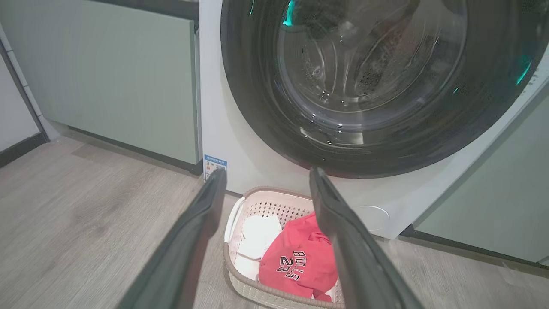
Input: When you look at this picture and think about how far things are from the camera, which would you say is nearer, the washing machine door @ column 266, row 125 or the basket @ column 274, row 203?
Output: The washing machine door.
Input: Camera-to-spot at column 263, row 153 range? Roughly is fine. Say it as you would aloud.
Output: Fifty-four centimetres.
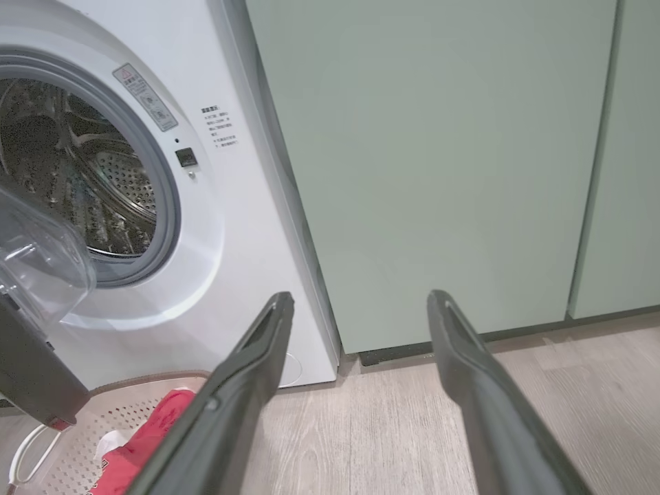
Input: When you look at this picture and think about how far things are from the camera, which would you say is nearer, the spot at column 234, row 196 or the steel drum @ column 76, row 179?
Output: The spot at column 234, row 196.
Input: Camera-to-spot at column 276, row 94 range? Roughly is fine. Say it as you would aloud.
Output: Forty-three centimetres.
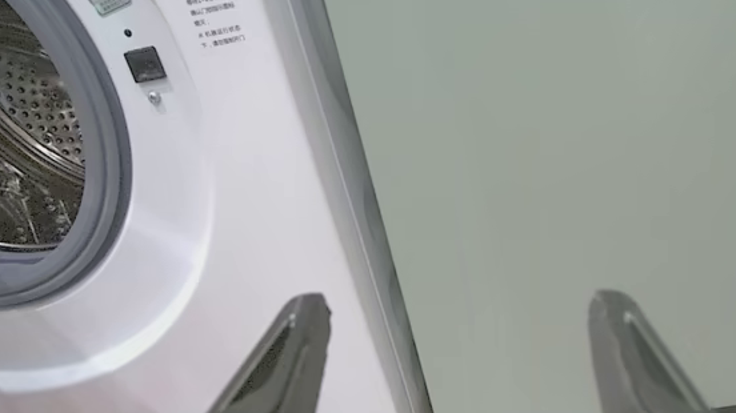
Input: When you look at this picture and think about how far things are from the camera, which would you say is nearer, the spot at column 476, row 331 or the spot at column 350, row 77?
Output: The spot at column 350, row 77.
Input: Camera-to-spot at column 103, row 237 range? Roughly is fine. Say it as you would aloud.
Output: Fifty-six centimetres.
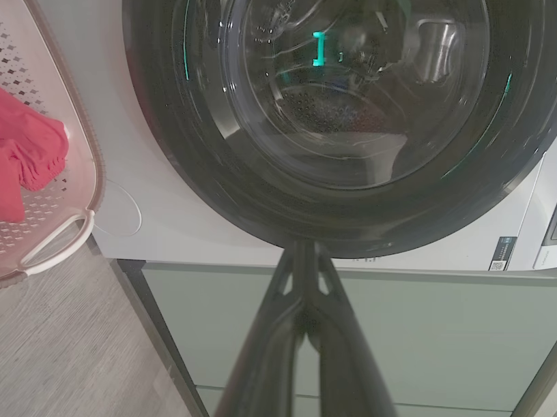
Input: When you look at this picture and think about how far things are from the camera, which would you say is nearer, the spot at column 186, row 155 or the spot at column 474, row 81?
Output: The spot at column 474, row 81.
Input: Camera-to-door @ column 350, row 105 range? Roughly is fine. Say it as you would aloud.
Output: Forty-five centimetres.
